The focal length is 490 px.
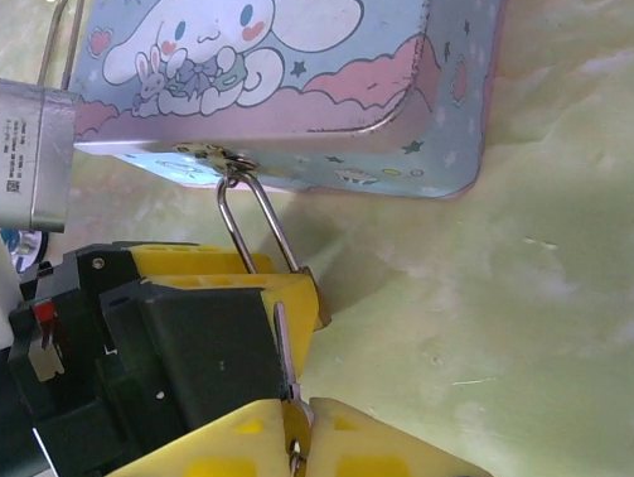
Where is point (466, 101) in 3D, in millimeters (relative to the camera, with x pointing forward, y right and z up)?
(167, 50, 46)

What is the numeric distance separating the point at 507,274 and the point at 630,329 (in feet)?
0.130

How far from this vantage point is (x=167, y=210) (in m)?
0.281

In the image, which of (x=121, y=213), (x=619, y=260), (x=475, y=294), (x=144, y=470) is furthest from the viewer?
(x=121, y=213)

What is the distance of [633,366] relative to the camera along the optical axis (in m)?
0.153

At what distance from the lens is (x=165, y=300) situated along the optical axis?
13.7cm

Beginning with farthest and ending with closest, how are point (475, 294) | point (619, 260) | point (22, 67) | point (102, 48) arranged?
point (22, 67) > point (102, 48) > point (475, 294) > point (619, 260)

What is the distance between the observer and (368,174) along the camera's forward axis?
177 millimetres

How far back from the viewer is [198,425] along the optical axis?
145mm

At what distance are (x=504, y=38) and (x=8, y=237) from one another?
35.2cm

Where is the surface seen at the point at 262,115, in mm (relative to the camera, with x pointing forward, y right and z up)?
(154, -17, 39)

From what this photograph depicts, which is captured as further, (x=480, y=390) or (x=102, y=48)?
(x=102, y=48)

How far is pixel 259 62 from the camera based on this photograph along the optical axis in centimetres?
16.0

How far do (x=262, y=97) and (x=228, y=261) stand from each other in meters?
0.082

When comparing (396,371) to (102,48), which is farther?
(102,48)

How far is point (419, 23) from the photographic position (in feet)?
0.427

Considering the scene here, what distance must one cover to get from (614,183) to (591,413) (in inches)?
2.90

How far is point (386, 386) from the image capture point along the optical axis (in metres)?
0.191

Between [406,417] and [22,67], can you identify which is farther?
[22,67]

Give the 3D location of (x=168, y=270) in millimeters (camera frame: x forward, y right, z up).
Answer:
(200, -62, -13)

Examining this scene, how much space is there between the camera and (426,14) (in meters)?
0.130

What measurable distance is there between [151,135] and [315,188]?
76 millimetres

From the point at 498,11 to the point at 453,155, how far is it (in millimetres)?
68
